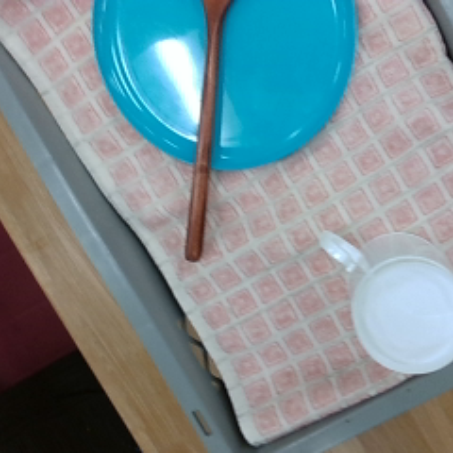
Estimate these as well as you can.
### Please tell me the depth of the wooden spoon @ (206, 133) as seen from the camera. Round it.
39 centimeters

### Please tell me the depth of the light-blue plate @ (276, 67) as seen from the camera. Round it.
39 centimeters

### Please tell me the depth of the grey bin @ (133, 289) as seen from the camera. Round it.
40 centimeters

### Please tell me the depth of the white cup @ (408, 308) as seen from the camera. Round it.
33 centimeters

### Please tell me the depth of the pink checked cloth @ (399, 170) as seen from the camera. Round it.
39 centimeters

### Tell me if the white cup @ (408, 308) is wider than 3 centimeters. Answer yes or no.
yes

